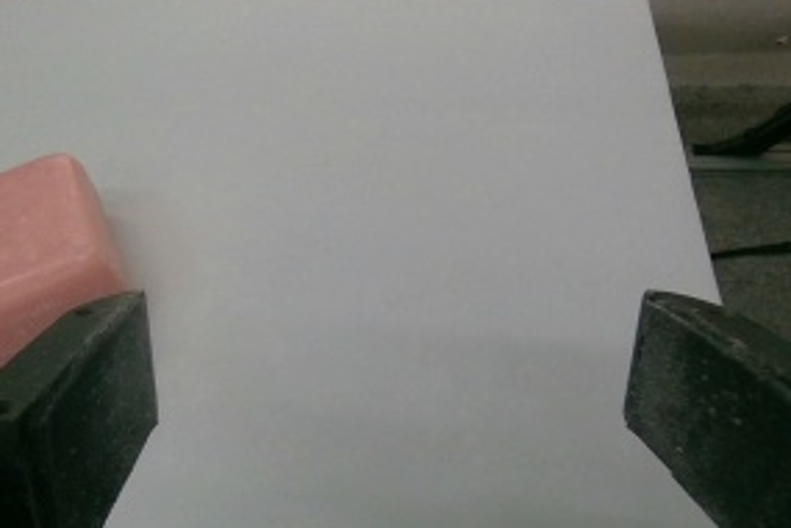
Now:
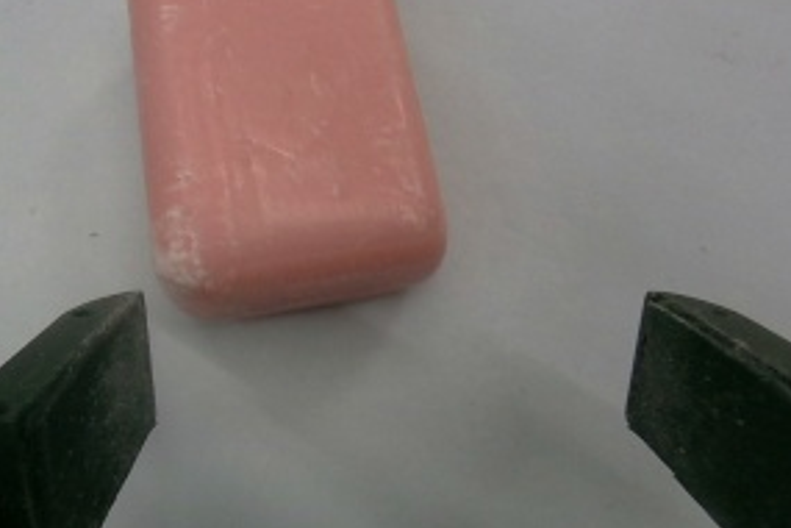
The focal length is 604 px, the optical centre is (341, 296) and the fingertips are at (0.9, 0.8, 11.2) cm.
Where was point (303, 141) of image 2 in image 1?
[15, 244]
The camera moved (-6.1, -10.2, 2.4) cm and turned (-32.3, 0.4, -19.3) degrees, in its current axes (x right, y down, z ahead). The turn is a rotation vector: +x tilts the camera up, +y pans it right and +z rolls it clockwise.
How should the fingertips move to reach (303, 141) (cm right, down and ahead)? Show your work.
In image 1: (15, 244)
Lens distortion: small
Corrected for the turn = (15, 244) rotated by (32.3, -0.4, 19.3) degrees = (20, -318)
Disparity in y = -318 − 141 = -459 px
Pixels from centre = -318 − 296 = -614 px
Depth = (focal length × move down − pixels from centre × move ahead) ÷ disparity = (604 × (-10.2) − (-614) × 2.4) ÷ (-459) = (-6160.8 − (-1473.6)) ÷ (-459) = -4687.2 ÷ (-459) = 10.2 cm
Right of the camera = (x − centre x) × depth ÷ focal length = (303 − 341) × 10.2 ÷ 604 = -0.6 cm
Down from the camera = (y − centre y) × depth ÷ focal length = (141 − 296) × 10.2 ÷ 604 = -2.6 cm
Offset = (right, down, depth) − fingertips = (-0.6, -2.6, 10.2) − (0.9, 0.8, 11.2) = (-1.5, -3.4, -1.0) cm
If I closed now, would that point be between the fingertips? no
